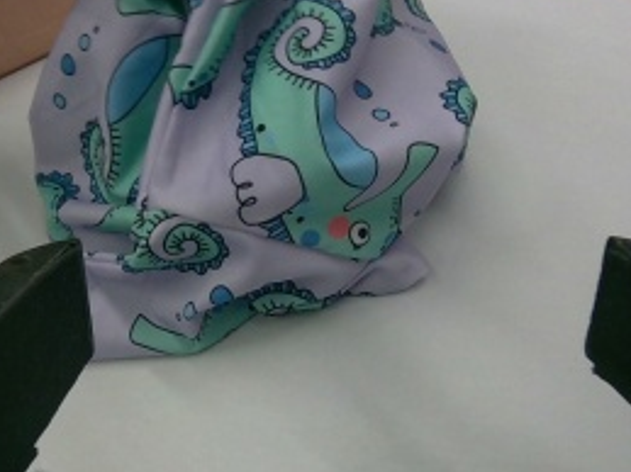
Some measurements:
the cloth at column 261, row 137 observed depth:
17.3 centimeters
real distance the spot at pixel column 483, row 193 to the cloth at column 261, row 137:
11.0 centimeters
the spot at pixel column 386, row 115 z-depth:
18.3 centimeters
